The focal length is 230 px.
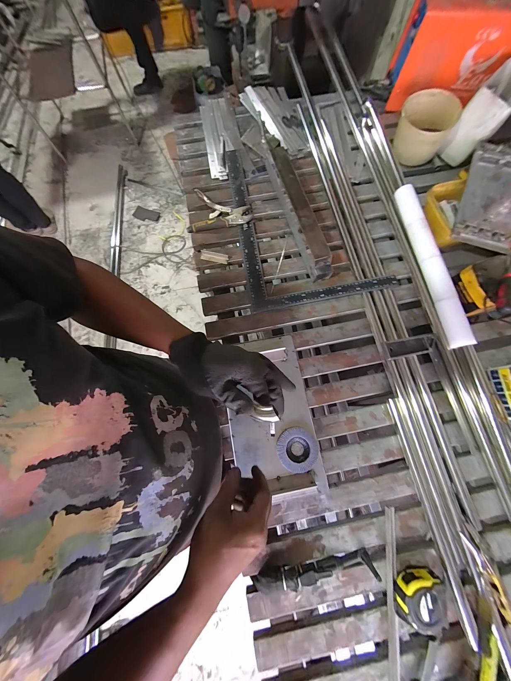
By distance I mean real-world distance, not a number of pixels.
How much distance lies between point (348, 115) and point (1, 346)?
1.155 metres

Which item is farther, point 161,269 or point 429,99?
point 161,269

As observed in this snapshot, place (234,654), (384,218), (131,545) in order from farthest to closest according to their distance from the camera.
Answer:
(234,654) > (384,218) > (131,545)

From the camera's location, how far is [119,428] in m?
0.258

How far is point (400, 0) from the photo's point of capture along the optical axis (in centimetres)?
98.9

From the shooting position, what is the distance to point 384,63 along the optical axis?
116.0 centimetres

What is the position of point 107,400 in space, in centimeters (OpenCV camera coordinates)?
(-16.9, 6.9, 26.5)

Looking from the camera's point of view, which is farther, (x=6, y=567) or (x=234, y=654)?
(x=234, y=654)

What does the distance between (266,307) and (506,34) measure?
1002mm

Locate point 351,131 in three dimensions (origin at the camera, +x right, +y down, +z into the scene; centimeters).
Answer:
(33.4, -72.7, 80.6)

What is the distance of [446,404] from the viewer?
596 millimetres

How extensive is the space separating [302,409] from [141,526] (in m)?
0.408

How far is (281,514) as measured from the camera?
0.520 meters

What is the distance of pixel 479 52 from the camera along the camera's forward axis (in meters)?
0.670

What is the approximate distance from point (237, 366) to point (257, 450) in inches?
12.57

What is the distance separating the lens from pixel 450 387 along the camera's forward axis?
0.611 metres

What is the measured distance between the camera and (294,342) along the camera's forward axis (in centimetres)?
62.3

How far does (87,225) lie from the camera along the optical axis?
1699mm

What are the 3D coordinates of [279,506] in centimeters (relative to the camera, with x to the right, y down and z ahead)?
(5.5, 37.4, 52.4)

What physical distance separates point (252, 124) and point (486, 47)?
68.8 centimetres

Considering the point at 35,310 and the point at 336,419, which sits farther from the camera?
the point at 336,419

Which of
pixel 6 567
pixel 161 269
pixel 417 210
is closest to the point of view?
pixel 6 567

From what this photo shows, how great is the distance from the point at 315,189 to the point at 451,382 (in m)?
0.705
